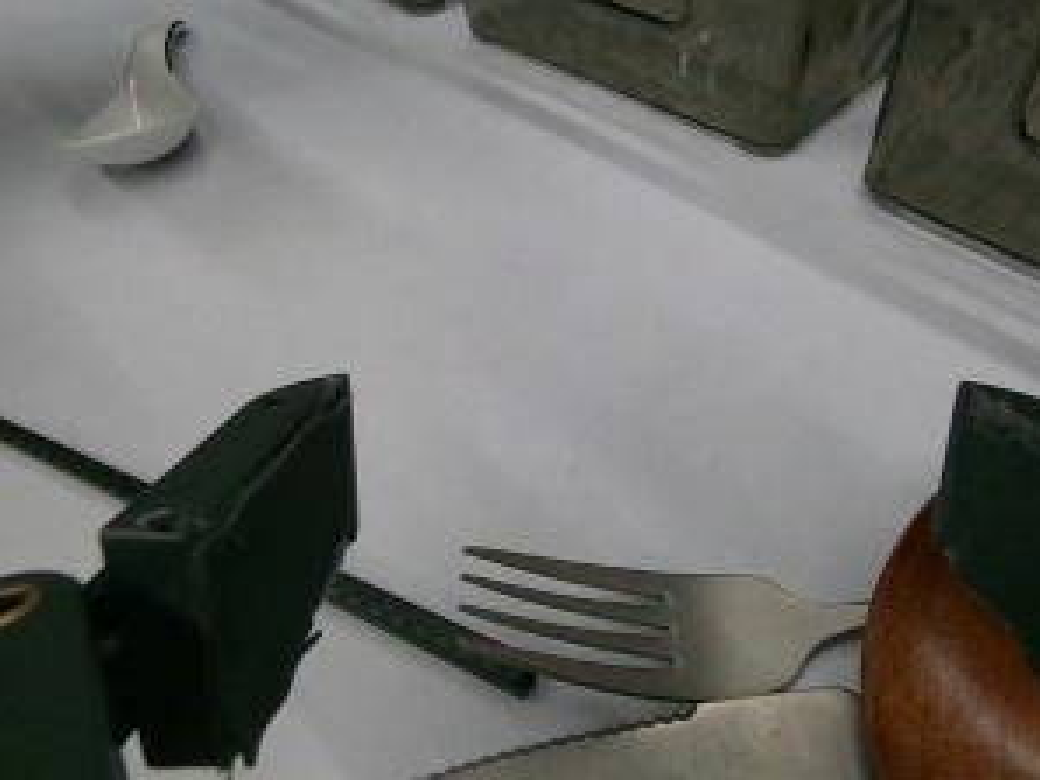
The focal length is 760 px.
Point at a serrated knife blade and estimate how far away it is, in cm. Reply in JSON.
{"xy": [786, 736], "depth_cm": 12.3}
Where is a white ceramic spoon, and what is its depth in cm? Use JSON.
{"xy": [141, 124], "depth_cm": 26.0}
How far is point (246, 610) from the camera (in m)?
0.064
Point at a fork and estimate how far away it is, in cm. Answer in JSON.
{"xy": [723, 641], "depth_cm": 13.5}
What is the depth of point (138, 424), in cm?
18.6
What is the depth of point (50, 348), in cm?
20.8
